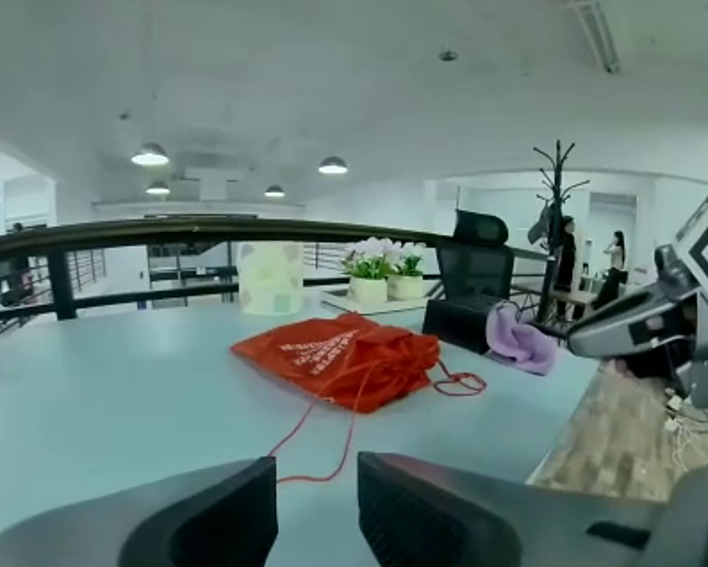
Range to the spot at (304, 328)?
47.1 cm

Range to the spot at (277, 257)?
63.3 cm

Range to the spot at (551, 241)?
160.9 cm

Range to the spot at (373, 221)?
567.3 cm

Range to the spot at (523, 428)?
27.1 cm

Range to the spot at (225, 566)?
4.6 cm

